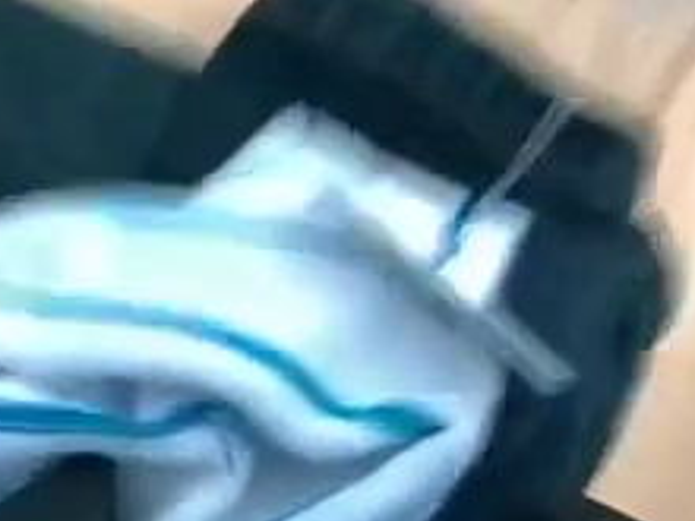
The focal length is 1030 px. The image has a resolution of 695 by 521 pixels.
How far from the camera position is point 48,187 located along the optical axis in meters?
0.174

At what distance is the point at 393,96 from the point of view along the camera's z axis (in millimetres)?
180

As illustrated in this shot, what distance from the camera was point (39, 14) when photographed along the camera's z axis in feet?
0.613

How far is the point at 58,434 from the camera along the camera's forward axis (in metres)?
0.112

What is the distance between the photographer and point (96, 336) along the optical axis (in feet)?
0.380

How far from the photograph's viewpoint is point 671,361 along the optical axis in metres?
0.323

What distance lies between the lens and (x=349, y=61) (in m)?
0.180

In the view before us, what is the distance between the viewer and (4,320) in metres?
0.116
